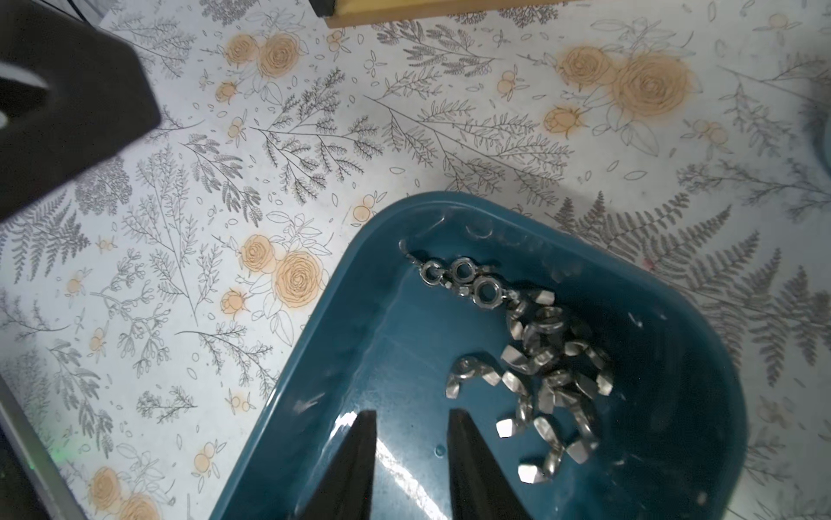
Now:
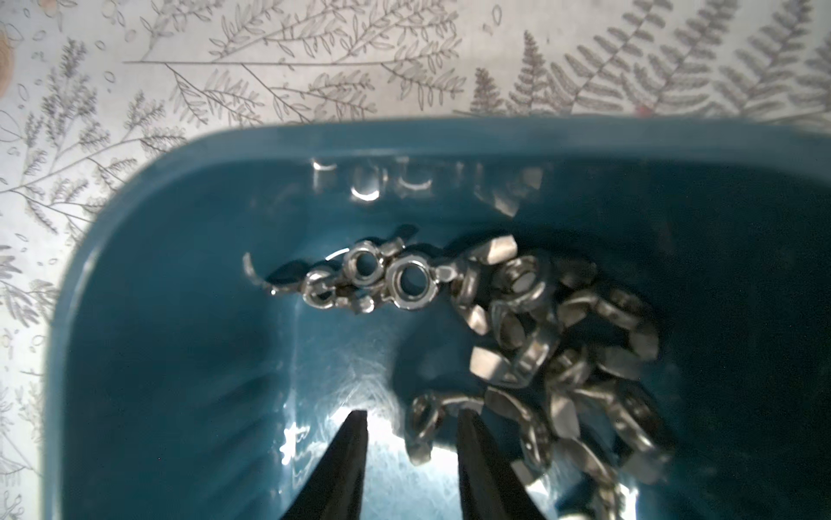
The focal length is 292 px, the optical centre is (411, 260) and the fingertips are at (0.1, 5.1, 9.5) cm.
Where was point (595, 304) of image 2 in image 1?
[586, 349]
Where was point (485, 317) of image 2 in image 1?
[521, 330]
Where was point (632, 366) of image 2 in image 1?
[592, 390]
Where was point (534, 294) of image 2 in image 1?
[555, 326]
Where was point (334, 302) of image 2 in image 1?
[440, 283]
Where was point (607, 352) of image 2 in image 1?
[581, 376]
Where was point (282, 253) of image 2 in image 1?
[419, 244]
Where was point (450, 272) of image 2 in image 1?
[514, 295]
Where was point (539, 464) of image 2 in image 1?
[522, 425]
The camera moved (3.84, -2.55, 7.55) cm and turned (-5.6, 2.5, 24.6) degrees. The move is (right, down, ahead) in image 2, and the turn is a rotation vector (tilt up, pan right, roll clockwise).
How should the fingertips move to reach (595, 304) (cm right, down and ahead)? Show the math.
In image 1: (586, 349)
Lens distortion: small, but non-square pixels can throw off triangulation
Estimated depth ≈ 9.0 cm
Right of the camera = (x − centre x) × depth ÷ focal length = (595 − 411) × 9.0 ÷ 292 = 5.7 cm
Down from the camera = (y − centre y) × depth ÷ focal length = (304 − 260) × 9.0 ÷ 292 = 1.4 cm
Offset = (right, down, depth) − fingertips = (5.7, 1.4, 9.0) − (0.1, 5.1, 9.5) = (5.6, -3.7, -0.5) cm
Between the fingers? no
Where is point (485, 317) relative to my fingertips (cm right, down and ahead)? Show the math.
In image 1: (521, 330)
Lens distortion: small, but non-square pixels can throw off triangulation
Estimated depth ≈ 9.9 cm
Right of the camera = (x − centre x) × depth ÷ focal length = (485 − 411) × 9.9 ÷ 292 = 2.5 cm
Down from the camera = (y − centre y) × depth ÷ focal length = (317 − 260) × 9.9 ÷ 292 = 1.9 cm
Offset = (right, down, depth) − fingertips = (2.5, 1.9, 9.9) − (0.1, 5.1, 9.5) = (2.4, -3.2, 0.4) cm
Between the fingers? no
